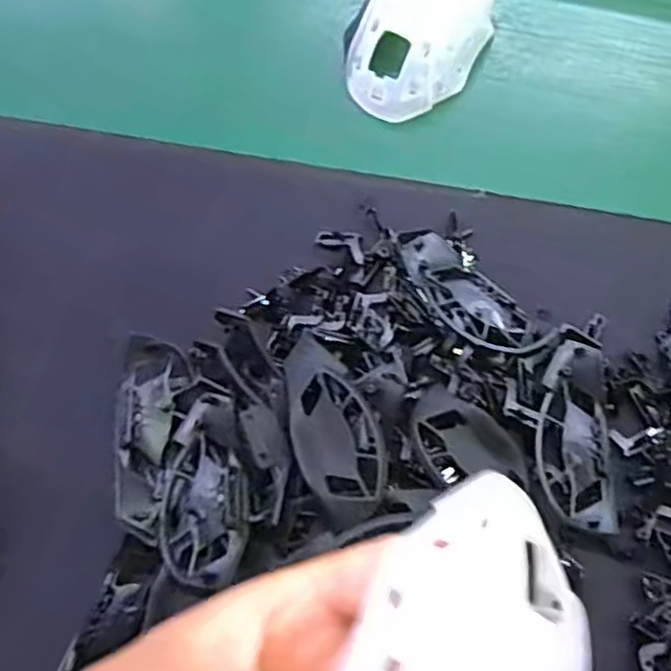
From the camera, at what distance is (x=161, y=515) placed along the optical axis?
312mm

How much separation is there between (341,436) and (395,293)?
74 millimetres

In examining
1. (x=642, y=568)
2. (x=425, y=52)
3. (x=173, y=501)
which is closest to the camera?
(x=642, y=568)

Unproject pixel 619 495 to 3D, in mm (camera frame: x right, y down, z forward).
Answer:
(126, 70, 294)

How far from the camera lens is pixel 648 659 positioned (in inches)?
10.53

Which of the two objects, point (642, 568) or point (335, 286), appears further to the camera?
point (335, 286)

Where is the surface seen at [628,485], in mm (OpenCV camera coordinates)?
(130, 66, 294)

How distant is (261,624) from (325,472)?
99mm

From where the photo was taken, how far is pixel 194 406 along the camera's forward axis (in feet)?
1.073

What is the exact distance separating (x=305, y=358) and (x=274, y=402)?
2.3 cm

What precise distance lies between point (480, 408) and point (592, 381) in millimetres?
51

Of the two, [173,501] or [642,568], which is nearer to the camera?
[642,568]

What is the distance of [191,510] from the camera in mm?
306

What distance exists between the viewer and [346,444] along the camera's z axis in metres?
0.302

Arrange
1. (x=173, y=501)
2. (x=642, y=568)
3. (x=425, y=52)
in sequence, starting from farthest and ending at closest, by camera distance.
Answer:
1. (x=425, y=52)
2. (x=173, y=501)
3. (x=642, y=568)

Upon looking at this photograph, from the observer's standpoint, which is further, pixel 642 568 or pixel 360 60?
pixel 360 60

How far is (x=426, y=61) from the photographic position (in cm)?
37.8

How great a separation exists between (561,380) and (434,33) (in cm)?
20.5

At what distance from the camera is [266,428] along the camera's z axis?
0.314 meters

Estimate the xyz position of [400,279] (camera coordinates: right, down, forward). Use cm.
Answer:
(3.3, -2.7, 33.6)

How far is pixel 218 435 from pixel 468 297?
0.127m

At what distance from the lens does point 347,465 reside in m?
0.298

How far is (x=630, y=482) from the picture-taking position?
0.967 ft
